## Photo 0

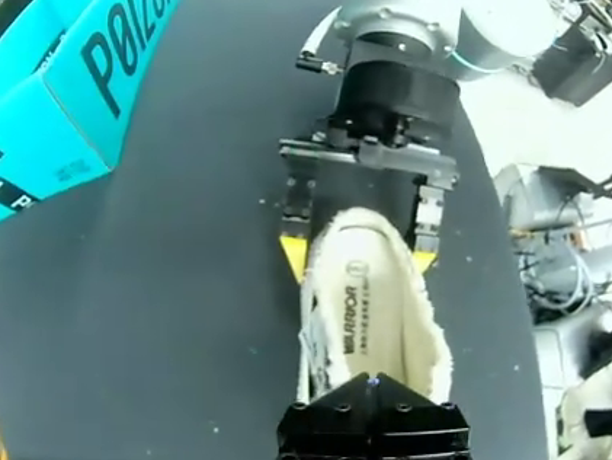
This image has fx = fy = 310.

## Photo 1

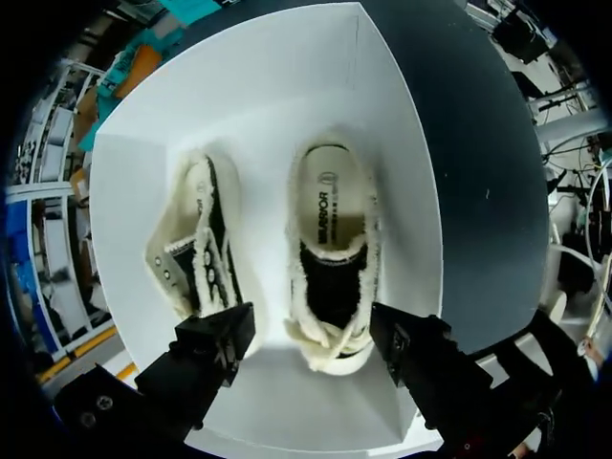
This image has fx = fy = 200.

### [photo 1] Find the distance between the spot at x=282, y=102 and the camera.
Close to 20.8 centimetres.

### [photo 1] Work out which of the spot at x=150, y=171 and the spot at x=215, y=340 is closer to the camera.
The nearer one is the spot at x=215, y=340.

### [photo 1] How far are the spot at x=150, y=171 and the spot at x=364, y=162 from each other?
Estimated: 28.2 centimetres.

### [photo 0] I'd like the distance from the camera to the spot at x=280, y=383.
Approximately 22.4 centimetres.

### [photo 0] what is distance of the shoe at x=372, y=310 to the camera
21.6 centimetres, roughly.

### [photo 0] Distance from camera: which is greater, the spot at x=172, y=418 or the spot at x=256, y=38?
The spot at x=256, y=38 is the more distant one.

